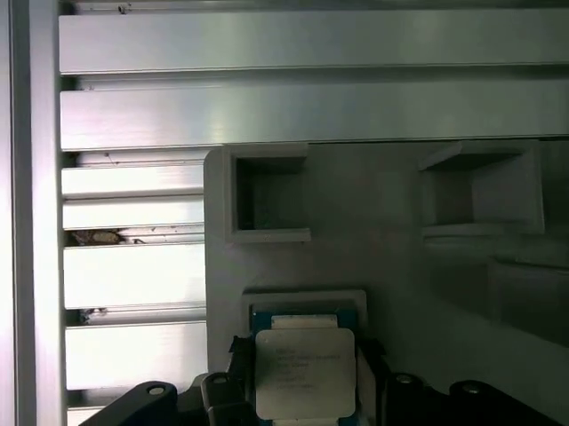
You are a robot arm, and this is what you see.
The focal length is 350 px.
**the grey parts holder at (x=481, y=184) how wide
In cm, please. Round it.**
5 cm.

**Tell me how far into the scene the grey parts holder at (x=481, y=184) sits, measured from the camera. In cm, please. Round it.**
17 cm.

